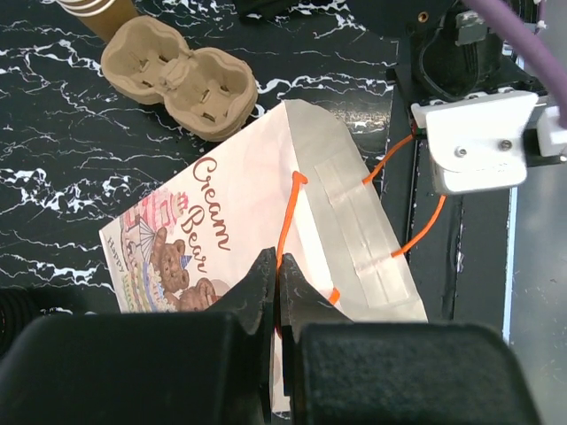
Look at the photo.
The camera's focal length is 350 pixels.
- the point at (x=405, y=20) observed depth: 156mm
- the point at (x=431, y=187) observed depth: 457mm
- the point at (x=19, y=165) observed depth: 515mm
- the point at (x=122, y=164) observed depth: 501mm
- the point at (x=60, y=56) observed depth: 543mm
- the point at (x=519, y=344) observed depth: 33mm
